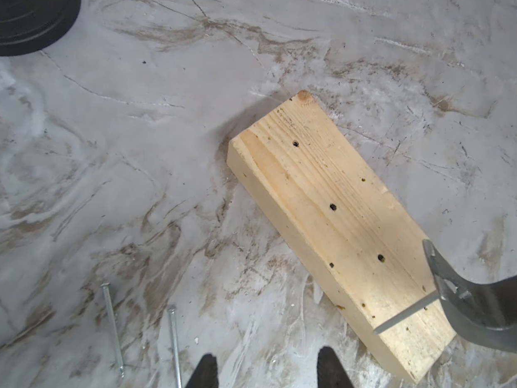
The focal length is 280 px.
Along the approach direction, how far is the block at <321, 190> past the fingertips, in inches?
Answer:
4.9 in in the pointing direction.
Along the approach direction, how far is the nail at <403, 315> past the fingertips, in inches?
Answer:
3.1 in in the pointing direction.
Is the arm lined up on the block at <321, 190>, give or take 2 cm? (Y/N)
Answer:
N
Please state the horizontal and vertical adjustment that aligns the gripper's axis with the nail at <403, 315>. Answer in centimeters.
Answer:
To line the gripper up with the nail at <403, 315> in its own frame, it should move 10.0 cm to the right and 6.0 cm down.
